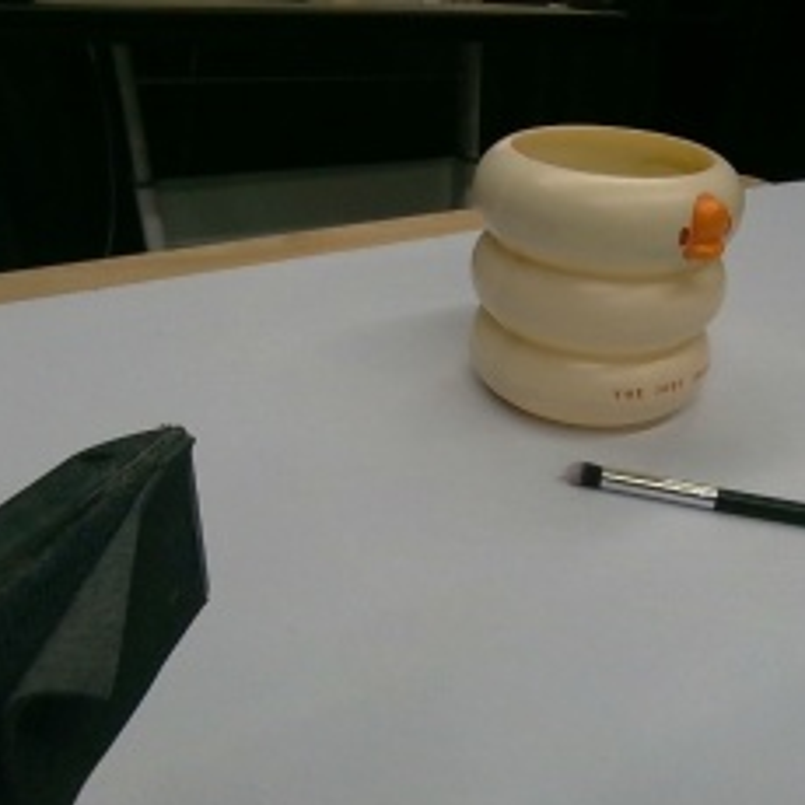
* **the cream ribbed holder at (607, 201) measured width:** 3.7 inches
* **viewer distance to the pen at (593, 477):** 10.8 inches
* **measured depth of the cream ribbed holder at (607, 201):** 10.0 inches
